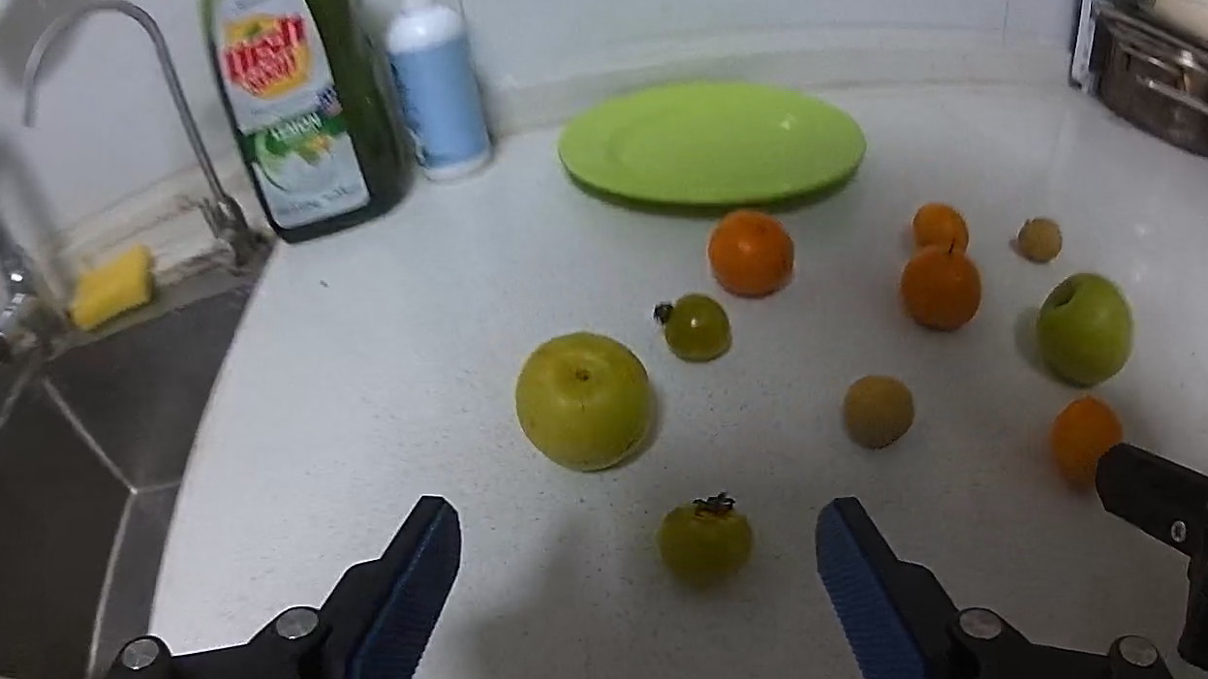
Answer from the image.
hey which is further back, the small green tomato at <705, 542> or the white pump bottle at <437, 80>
Farther: the white pump bottle
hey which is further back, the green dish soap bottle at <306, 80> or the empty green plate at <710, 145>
Farther: the empty green plate
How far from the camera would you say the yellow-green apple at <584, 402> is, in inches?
Estimated at 7.6 inches.
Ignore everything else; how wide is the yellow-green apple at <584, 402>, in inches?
Maybe 1.9 inches.
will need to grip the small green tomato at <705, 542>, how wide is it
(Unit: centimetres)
I'd put it at 2.9 centimetres.
